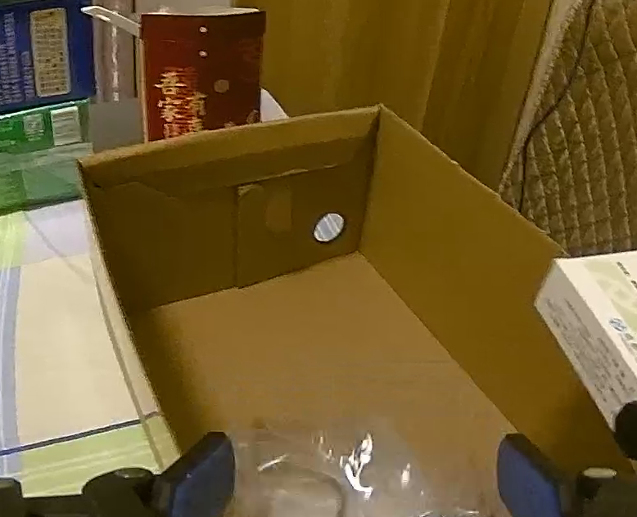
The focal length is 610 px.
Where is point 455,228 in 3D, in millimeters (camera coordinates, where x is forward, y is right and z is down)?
(376, 85, -19)

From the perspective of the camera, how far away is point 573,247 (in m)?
0.804

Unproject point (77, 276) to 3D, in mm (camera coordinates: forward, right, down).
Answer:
(446, -186, 12)

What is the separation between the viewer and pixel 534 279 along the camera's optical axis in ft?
1.056

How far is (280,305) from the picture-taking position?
1.433 ft

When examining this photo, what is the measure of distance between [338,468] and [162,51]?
1.103 feet

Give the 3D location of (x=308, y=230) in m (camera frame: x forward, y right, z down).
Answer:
(0.452, -0.008, -0.021)

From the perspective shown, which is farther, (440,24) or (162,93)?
(440,24)

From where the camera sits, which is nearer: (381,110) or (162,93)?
(381,110)

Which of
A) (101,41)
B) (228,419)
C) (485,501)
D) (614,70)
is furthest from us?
(614,70)

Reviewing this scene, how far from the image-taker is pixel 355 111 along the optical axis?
408 mm

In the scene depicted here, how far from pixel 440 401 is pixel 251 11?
1.051 ft

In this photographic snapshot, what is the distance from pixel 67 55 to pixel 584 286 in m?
0.417

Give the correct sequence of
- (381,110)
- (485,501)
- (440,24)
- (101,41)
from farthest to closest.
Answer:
(440,24) > (101,41) > (381,110) > (485,501)

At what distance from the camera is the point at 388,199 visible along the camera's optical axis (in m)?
0.436

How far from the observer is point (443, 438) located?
0.359 meters

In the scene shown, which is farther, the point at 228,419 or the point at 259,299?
the point at 259,299

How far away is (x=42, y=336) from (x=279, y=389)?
0.173 m

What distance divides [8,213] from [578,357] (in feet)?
1.568

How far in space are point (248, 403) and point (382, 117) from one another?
0.212 m

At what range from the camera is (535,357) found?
33.5cm

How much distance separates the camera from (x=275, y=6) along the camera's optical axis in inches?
27.33

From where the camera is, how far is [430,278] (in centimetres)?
41.5
